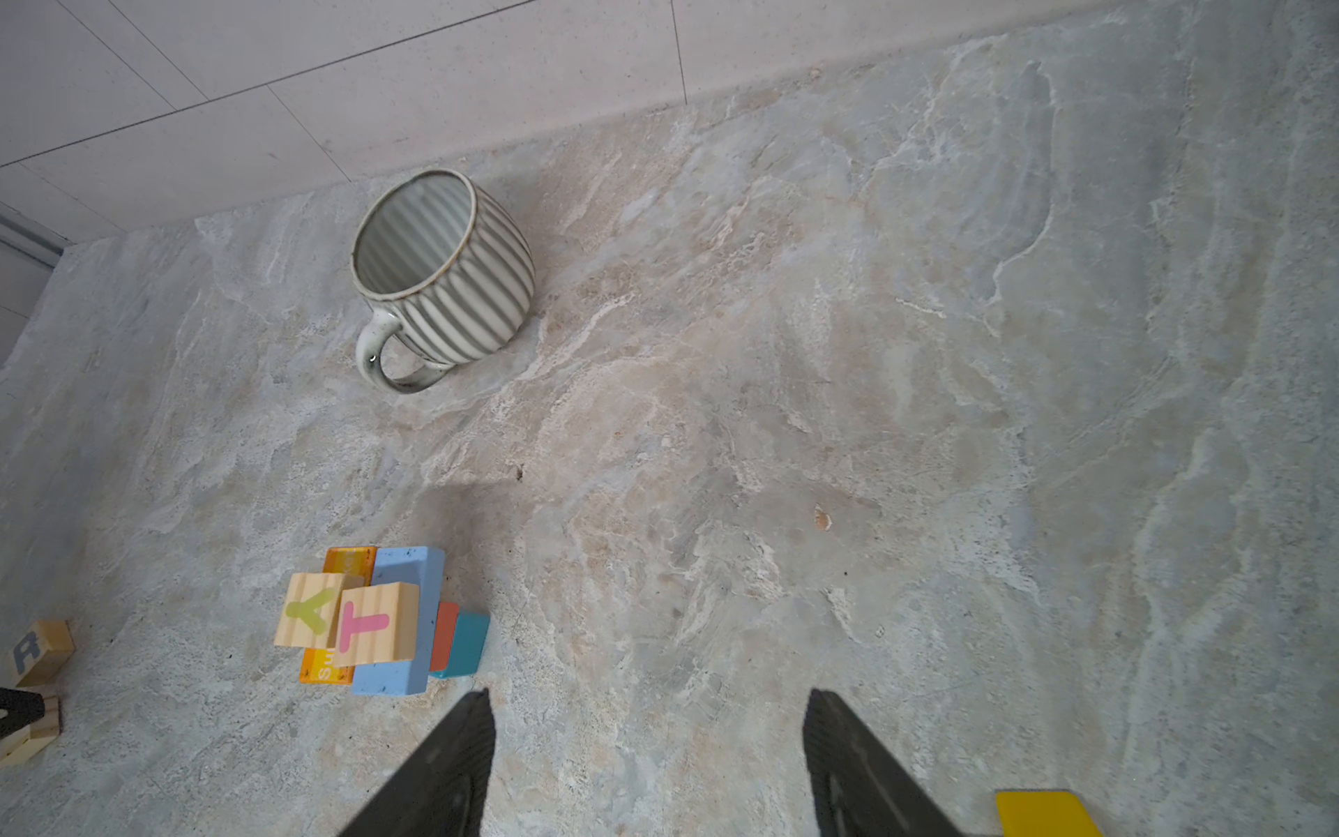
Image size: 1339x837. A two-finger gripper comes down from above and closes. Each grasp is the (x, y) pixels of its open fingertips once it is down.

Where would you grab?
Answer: [[389, 533], [389, 716]]

